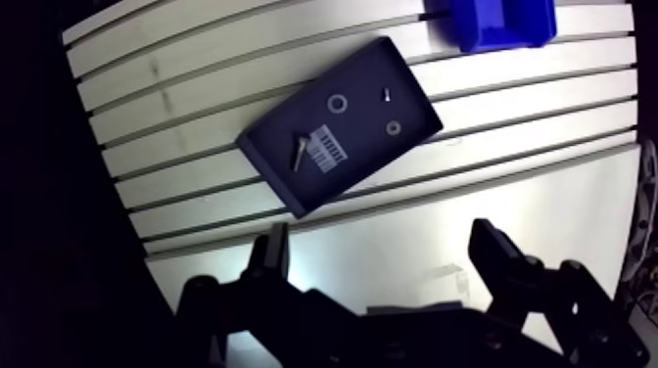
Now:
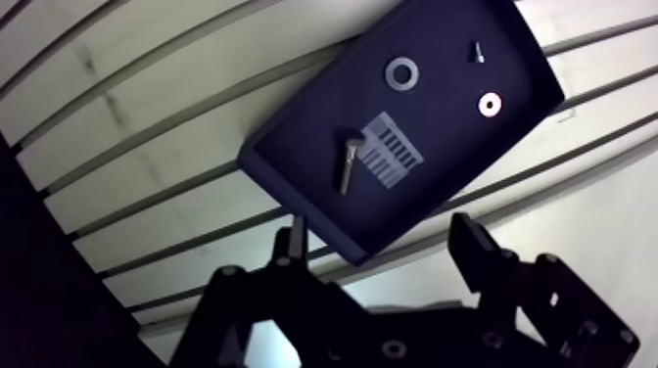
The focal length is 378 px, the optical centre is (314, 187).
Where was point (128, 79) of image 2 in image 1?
[179, 84]
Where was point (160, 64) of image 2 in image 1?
[199, 78]
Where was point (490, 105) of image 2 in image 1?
[393, 128]
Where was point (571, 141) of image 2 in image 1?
[458, 159]
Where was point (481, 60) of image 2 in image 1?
[388, 99]
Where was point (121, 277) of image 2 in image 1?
[142, 214]
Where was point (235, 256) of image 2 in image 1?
[223, 206]
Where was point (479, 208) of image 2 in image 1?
[386, 197]
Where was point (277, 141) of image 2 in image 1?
[260, 134]
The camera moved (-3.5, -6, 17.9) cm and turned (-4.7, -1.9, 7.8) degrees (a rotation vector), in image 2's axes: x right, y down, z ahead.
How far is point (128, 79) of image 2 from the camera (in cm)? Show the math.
Same point in image 1: (179, 84)
Lens distortion: too large to triangulate
Depth by eye ~ 23.9 cm
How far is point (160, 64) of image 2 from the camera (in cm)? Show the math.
Same point in image 1: (199, 78)
Lens distortion: too large to triangulate
Depth by eye ~ 23.6 cm
